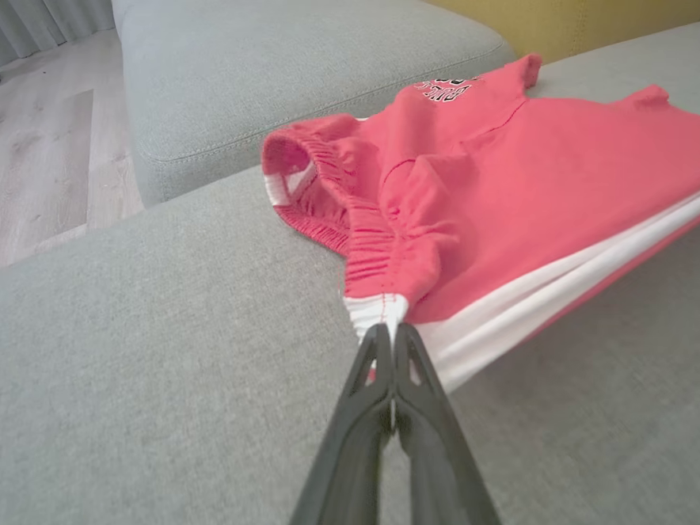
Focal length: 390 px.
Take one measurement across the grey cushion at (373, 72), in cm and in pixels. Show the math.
Physical span ≈ 56.8 cm
Endpoints: (128, 103), (513, 55)
Apparent span = √((513 - 128)² + (103 - 55)²) = 388 px
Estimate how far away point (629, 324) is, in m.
0.17
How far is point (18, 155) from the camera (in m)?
1.36
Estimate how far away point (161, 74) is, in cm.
56.3
